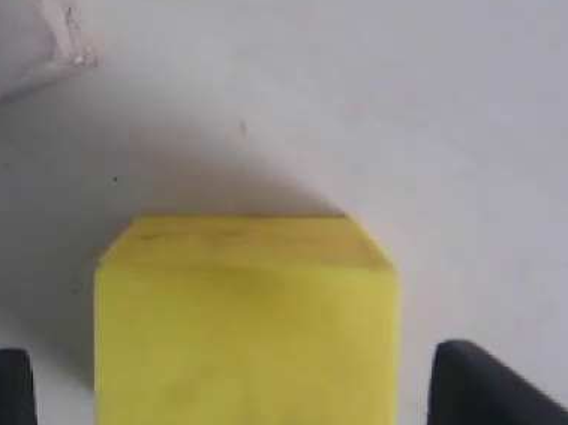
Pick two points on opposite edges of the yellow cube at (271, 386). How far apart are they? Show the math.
True span ≈ 5.9 cm
Edges: (95, 386), (396, 386)
Span in the image = 396 - 95 = 301 px
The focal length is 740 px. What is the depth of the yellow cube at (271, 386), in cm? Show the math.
Depth = focal length * true span / span in the image = 740 * 5.9 / 301 = 14.5 cm
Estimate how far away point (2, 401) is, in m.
0.10
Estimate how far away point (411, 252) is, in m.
0.20
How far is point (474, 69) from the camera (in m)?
0.20
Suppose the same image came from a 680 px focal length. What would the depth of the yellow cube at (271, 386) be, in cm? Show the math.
Depth = focal length * true span / span in the image = 680 * 5.9 / 301 = 13.3 cm
